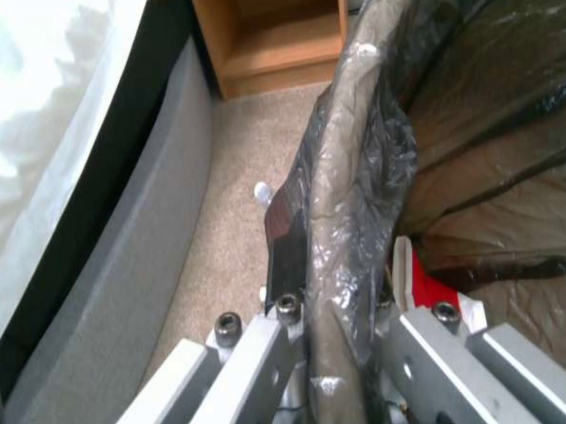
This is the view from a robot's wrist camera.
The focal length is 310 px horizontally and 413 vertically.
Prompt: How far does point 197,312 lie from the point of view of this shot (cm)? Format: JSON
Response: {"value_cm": 65.3}

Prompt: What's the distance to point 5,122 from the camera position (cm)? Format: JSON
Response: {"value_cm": 36.2}

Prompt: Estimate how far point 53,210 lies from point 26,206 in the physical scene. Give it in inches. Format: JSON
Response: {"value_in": 1.3}

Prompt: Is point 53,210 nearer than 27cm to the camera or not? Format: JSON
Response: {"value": false}

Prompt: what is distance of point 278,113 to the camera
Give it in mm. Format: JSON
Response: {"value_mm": 954}

